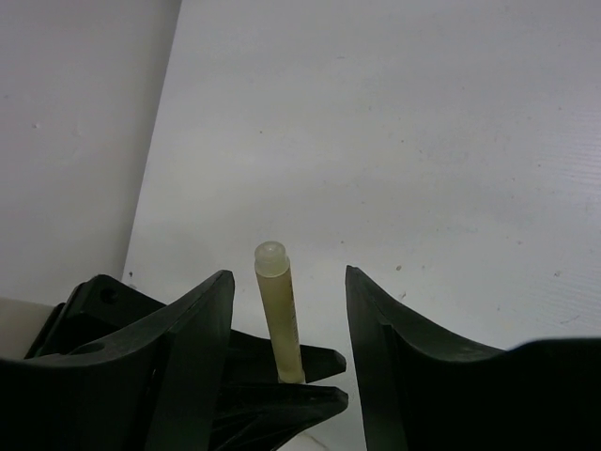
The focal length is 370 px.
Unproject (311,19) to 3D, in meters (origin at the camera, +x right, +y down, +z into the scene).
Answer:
(0.011, -0.265, 0.467)

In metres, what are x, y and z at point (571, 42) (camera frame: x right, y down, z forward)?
(0.213, -0.147, 0.290)

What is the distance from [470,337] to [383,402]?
273 mm

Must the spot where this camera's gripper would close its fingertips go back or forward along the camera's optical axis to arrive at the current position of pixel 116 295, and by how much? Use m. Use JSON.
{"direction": "forward", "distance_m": 0.020}

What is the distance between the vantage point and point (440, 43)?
14.05 inches

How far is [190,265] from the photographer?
1.875 feet

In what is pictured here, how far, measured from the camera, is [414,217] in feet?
1.169

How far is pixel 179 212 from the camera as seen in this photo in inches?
23.81

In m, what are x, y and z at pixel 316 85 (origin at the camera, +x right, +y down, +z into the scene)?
(0.018, -0.173, 0.450)

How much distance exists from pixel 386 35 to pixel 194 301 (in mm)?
388

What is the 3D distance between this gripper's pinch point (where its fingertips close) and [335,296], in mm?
263

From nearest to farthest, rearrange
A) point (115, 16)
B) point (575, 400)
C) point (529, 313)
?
point (575, 400)
point (529, 313)
point (115, 16)

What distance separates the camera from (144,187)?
68.7 cm

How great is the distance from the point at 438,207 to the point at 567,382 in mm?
330

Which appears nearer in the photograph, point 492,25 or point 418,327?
point 418,327

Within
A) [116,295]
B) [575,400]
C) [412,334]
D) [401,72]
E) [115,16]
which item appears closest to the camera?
[575,400]

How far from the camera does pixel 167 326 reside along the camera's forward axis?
0.288ft

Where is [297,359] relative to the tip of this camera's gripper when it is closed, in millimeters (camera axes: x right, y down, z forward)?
(3, 37, 11)

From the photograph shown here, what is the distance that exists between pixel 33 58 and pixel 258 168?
16.27 inches

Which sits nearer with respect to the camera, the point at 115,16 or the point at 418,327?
the point at 418,327

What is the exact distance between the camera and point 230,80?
1.830 feet

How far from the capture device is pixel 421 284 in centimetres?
34.6

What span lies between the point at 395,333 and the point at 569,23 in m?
0.341

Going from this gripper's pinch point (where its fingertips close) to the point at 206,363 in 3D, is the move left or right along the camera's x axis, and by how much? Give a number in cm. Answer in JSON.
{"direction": "left", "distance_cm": 2.2}

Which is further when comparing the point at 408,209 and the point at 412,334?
the point at 408,209

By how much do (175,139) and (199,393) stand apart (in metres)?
0.603

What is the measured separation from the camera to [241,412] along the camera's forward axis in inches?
6.12
